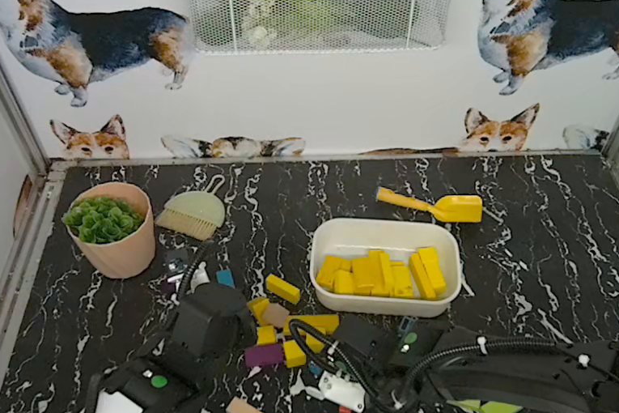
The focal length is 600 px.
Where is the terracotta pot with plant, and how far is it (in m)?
(113, 224), 0.975 m
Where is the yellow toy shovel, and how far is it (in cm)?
(451, 208), 115.2 cm
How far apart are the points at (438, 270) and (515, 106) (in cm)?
39.7
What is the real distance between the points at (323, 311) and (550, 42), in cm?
63.6
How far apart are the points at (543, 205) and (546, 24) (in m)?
0.335
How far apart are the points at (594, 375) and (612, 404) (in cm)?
3.5
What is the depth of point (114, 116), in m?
1.192
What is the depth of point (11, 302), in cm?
105.8
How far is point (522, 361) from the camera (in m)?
0.551
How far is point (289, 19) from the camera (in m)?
0.889
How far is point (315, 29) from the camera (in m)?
0.904
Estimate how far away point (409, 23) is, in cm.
89.8
